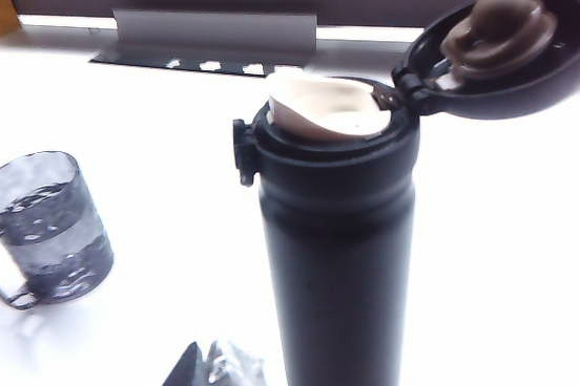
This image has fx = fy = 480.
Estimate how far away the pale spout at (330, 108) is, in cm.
16.4
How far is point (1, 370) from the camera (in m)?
0.342
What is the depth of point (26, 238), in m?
0.341
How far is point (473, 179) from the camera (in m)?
0.437
